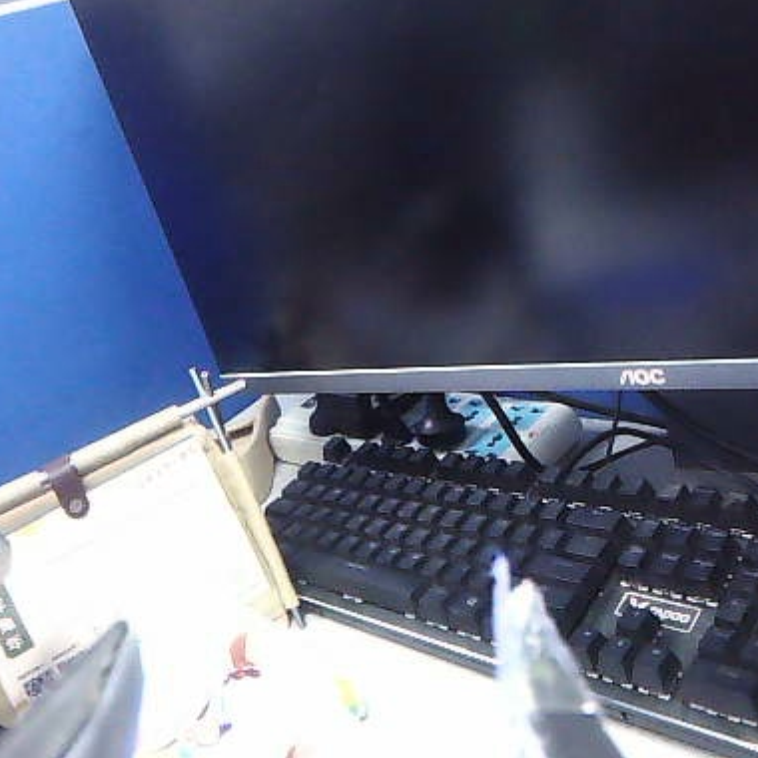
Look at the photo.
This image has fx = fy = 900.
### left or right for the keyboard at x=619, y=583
Confirmed: right.

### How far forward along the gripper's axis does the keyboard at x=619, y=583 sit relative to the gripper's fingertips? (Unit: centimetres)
26.4 centimetres ahead.

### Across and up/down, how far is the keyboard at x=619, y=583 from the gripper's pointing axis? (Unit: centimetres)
You'd move 11.4 centimetres right and 30.4 centimetres down.

